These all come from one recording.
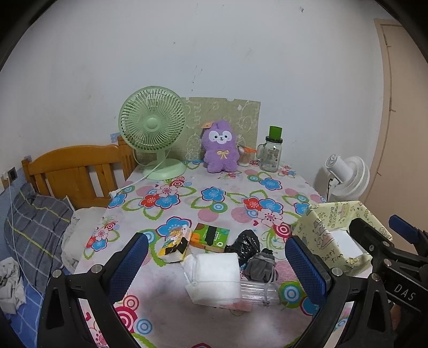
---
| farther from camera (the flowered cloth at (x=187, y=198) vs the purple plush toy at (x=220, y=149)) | purple plush toy |
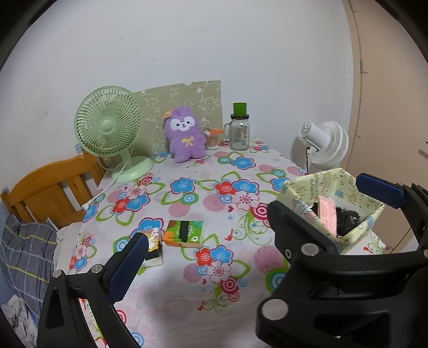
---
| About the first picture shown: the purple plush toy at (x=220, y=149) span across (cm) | 13.5 |
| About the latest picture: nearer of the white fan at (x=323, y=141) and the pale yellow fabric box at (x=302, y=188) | pale yellow fabric box |
